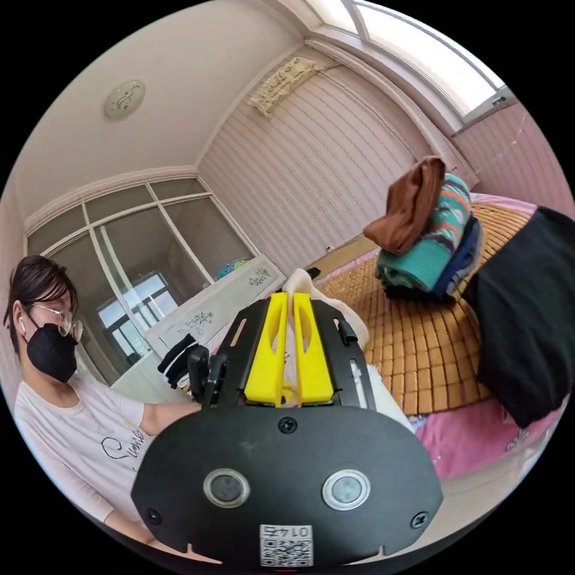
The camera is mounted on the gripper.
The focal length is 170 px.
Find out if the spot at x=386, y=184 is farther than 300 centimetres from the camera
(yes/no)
No

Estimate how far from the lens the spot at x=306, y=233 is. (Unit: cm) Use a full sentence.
Looking through the camera, the spot at x=306, y=233 is about 217.8 centimetres away.

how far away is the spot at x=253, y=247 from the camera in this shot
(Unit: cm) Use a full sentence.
The spot at x=253, y=247 lies at roughly 262.1 centimetres from the camera.

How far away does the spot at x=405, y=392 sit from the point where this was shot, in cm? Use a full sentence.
The depth of the spot at x=405, y=392 is 22.7 centimetres.

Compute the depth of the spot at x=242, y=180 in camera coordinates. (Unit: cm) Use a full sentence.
From where the picture was taken, the spot at x=242, y=180 is about 209.8 centimetres away.

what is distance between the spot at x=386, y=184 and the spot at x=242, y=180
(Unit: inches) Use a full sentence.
The estimated distance from the spot at x=242, y=180 to the spot at x=386, y=184 is 74.9 inches.

